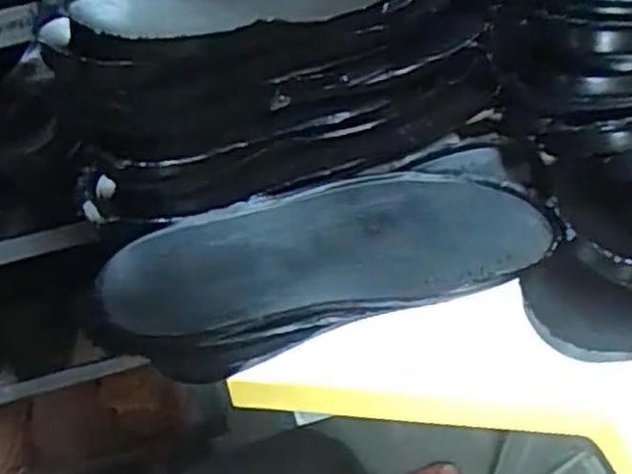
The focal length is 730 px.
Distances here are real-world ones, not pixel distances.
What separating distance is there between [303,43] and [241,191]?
106 millimetres

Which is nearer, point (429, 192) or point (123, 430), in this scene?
point (429, 192)

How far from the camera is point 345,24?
0.487 m

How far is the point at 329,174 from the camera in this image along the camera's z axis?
51.8 centimetres

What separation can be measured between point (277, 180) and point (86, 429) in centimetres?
68.2

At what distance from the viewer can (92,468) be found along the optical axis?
1.042 m

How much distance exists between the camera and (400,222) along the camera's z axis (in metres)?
0.498

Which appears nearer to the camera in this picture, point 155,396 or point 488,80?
point 488,80

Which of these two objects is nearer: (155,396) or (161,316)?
(161,316)

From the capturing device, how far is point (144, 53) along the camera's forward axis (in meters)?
0.421

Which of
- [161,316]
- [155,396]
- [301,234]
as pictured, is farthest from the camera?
[155,396]

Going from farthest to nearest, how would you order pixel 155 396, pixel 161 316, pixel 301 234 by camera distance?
pixel 155 396 > pixel 301 234 > pixel 161 316

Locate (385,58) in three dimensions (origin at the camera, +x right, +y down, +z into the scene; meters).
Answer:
(0.049, -0.126, 0.513)

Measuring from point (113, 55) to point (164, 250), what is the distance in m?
0.125

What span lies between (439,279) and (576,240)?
0.086 m

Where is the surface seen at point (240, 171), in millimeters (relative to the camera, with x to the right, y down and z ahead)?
(-51, -44, 485)

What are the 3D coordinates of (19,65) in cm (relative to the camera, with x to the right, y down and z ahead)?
(-31.7, -18.3, 77.2)

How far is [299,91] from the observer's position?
0.498 meters

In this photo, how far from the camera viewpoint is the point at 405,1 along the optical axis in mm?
505

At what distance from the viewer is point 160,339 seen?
42.4 cm

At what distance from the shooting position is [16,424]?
1021 mm

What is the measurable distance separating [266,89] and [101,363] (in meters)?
0.558

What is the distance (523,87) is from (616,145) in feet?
0.284
